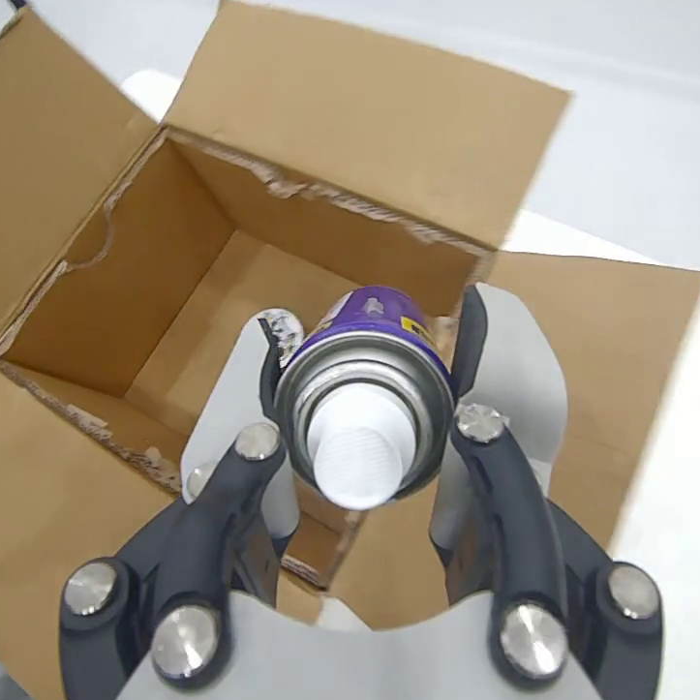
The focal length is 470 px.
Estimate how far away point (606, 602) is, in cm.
6.7
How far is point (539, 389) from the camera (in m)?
0.096
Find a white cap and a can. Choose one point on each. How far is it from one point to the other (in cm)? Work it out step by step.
White cap: pixel (359, 439), depth ≈ 8.4 cm
Can: pixel (377, 339), depth ≈ 10.2 cm
Difference in the image plane ≈ 1.6 cm
Depth difference = 10.2 - 8.4 = 1.8 cm
Total distance = √(difference in the image plane² + depth difference²) = √(1.6² + 1.8²) = 2.4 cm
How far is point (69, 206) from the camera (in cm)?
36.0
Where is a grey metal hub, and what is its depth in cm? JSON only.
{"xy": [88, 591], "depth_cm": 6.7}
